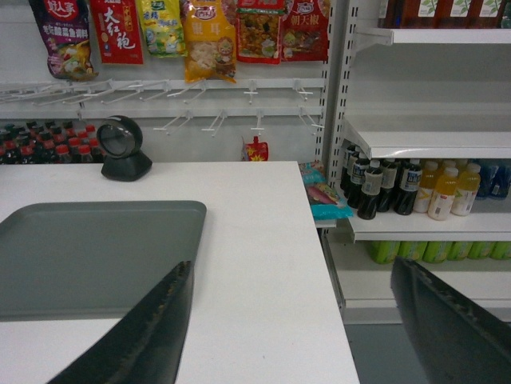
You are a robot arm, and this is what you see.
<question>How much lateral travel brings the tool tip in line with the checkout at pixel (255, 241)? (Unit: mm)</question>
<answer>23 left</answer>
<question>Give the along-axis distance from the fingertip plane to the checkout at pixel (255, 241). (Unit: mm) Number only.</question>
<answer>342</answer>
